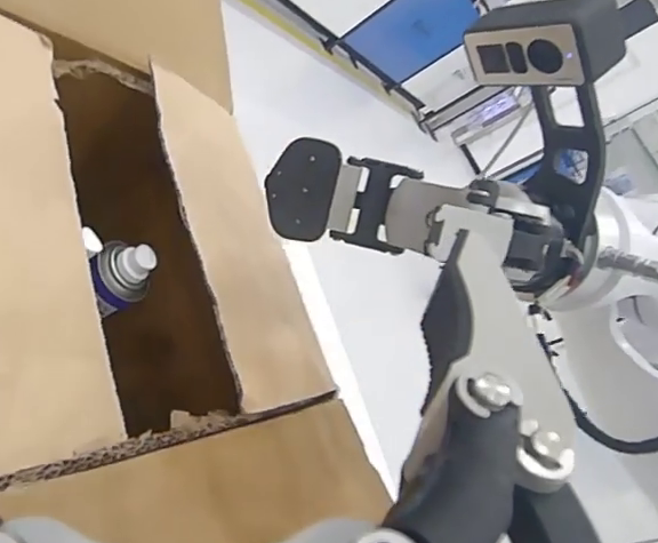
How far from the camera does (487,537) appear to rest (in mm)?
77

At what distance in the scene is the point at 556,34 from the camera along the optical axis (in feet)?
0.868

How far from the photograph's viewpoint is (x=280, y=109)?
277.3 cm

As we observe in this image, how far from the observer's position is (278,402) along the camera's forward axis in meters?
0.341

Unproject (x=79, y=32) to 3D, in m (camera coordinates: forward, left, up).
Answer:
(0.299, 0.150, 0.148)

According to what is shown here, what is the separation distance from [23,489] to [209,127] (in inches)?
11.63

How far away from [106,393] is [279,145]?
2.405 metres

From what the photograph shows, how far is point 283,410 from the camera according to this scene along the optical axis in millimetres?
349

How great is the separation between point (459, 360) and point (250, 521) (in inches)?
8.18

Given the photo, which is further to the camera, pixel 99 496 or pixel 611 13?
pixel 611 13

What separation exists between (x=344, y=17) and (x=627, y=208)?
12.372 feet

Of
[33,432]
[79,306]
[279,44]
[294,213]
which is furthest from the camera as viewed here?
[279,44]

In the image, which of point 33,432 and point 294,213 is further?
point 294,213

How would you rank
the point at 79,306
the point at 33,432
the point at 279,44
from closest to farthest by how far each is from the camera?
the point at 33,432 → the point at 79,306 → the point at 279,44

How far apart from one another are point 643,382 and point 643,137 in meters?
7.002

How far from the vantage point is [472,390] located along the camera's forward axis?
0.301 feet

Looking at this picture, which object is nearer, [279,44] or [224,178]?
[224,178]

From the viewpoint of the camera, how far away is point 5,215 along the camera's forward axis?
0.214 m

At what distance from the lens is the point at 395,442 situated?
2.264 metres

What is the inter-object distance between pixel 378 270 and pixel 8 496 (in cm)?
283.4

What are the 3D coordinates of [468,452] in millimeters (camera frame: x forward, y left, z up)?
(85, -19, -25)

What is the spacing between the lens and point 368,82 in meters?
4.513

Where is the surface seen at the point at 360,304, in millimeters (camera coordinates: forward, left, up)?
(2607, -133, -144)
